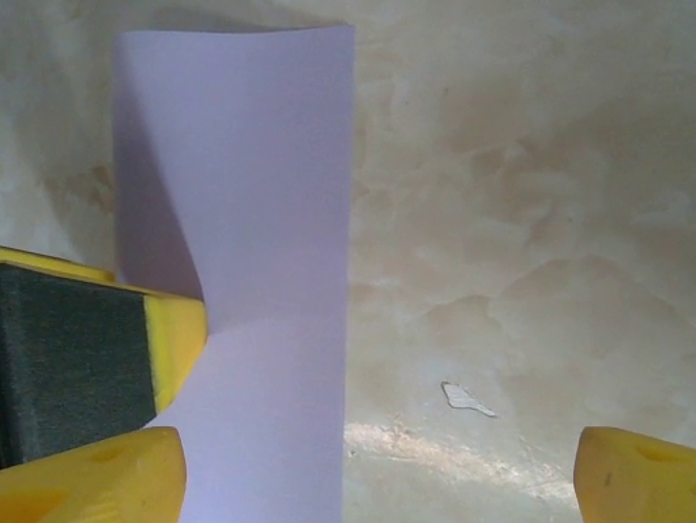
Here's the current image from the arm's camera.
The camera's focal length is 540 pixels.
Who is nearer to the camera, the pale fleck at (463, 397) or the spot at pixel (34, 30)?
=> The pale fleck at (463, 397).
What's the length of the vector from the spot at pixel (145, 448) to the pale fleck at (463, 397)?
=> 9.6 cm.
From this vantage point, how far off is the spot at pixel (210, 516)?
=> 21.7 cm.
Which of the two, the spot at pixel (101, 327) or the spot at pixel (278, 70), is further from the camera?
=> The spot at pixel (278, 70).
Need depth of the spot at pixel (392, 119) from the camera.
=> 15.8 cm.
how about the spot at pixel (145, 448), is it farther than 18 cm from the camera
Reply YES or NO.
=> NO.
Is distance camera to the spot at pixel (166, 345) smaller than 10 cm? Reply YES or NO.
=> NO.
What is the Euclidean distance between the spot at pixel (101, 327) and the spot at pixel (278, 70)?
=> 9.8 cm.
